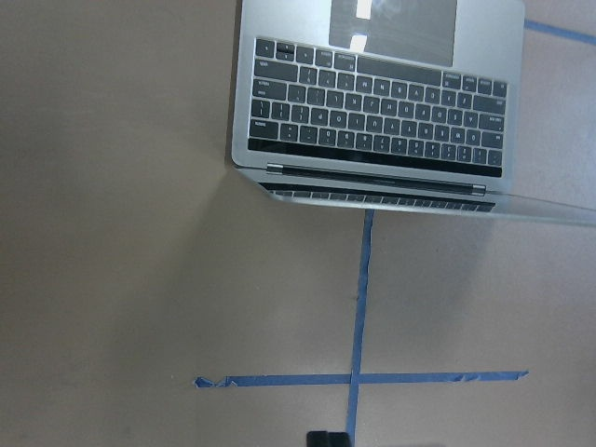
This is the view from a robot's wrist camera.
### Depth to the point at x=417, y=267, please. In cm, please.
45.7 cm

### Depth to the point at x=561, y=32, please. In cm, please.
49.5 cm

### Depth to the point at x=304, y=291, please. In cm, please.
42.5 cm

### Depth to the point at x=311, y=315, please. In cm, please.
42.8 cm

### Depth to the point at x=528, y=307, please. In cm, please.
49.5 cm

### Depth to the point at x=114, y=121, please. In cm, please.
37.6 cm

